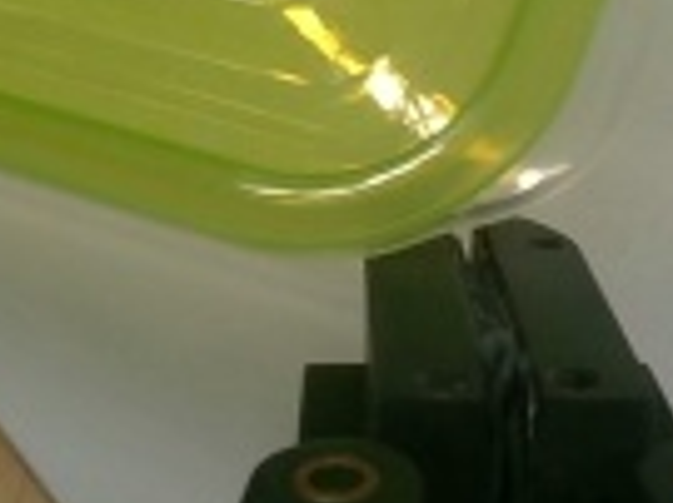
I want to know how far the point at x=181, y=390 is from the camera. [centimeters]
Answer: The distance from the camera to the point at x=181, y=390 is 14.7 cm.
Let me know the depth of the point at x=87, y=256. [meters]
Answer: The z-distance from the camera to the point at x=87, y=256 is 0.159 m.
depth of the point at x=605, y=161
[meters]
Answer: The depth of the point at x=605, y=161 is 0.142 m.
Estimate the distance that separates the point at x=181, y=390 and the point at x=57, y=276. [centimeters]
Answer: The distance from the point at x=181, y=390 to the point at x=57, y=276 is 2.8 cm.
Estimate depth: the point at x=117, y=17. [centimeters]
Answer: The point at x=117, y=17 has a depth from the camera of 17.4 cm.
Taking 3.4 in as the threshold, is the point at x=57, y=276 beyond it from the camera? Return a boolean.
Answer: True
